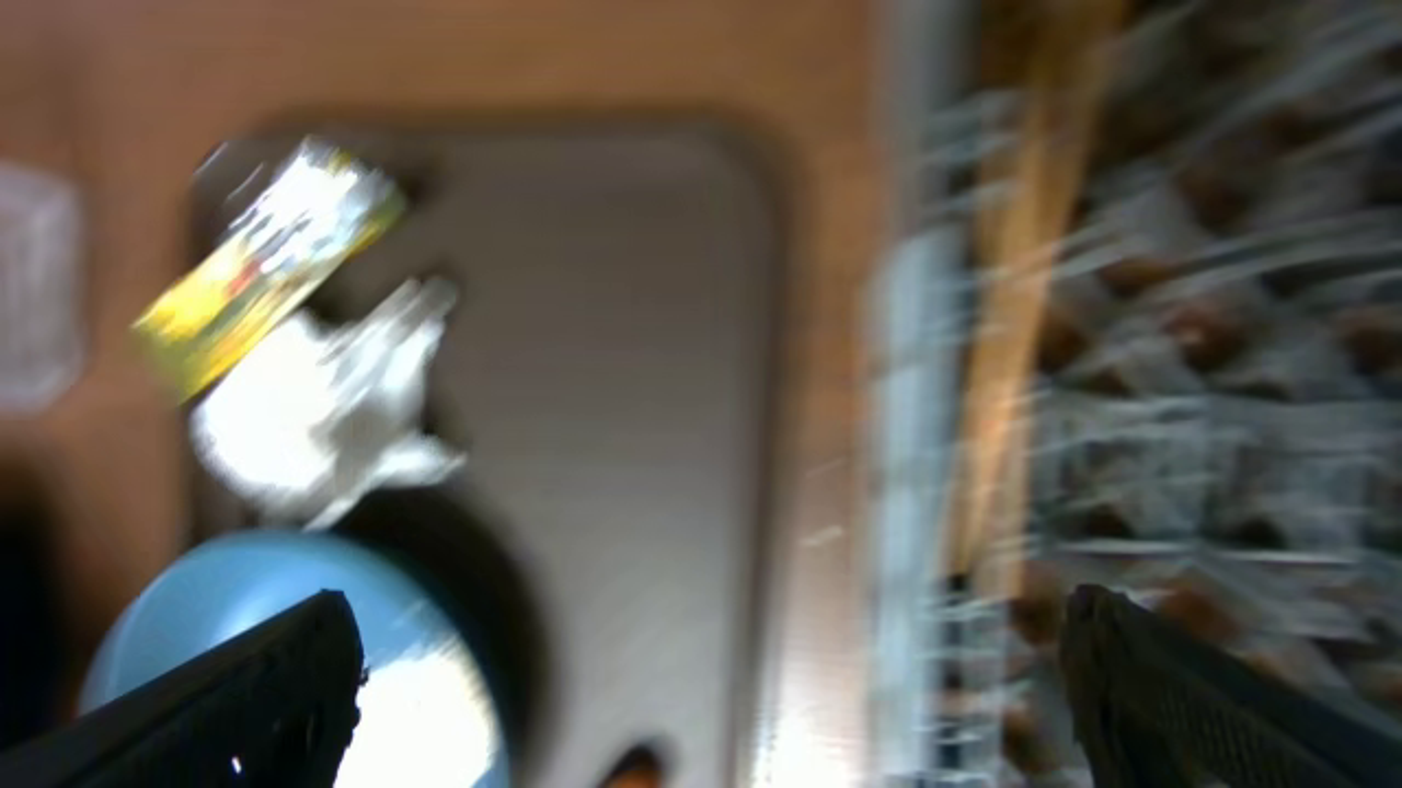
depth of the yellow-green foil wrapper:
0.33 m.
the yellow-green foil wrapper estimated length:
0.14 m.
